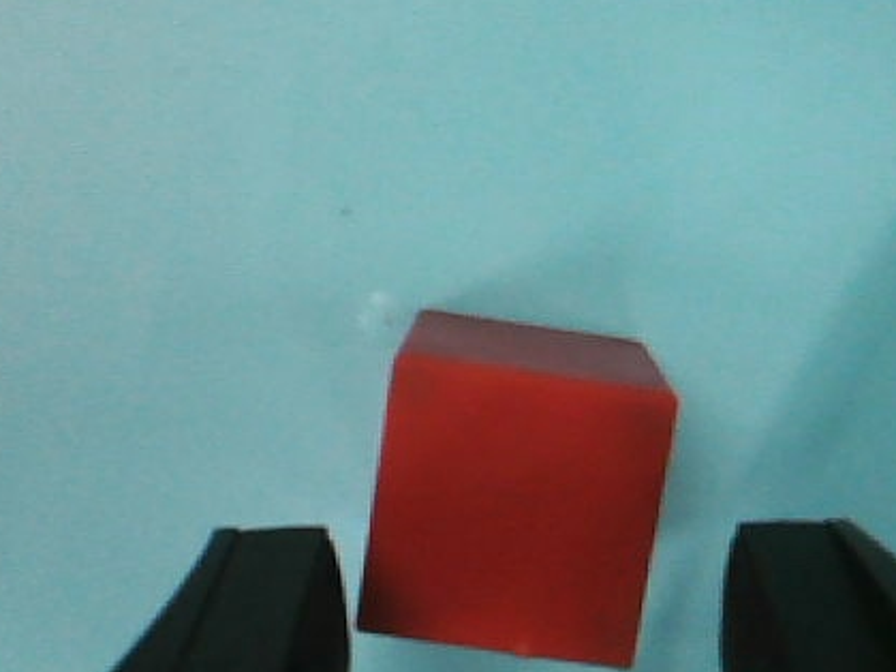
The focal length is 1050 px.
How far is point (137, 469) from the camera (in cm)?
16.9
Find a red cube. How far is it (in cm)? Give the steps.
Pixel: (516, 495)
Edges: (378, 468), (659, 510)
Size in the image = √((659 − 378)² + (510 − 468)²) = 284 px
True size ≈ 3.5 cm
Depth = focal length × true size / size in the image = 1050 × 3.5 / 284 = 12.9 cm
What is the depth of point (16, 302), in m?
0.166
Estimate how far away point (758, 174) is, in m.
0.163
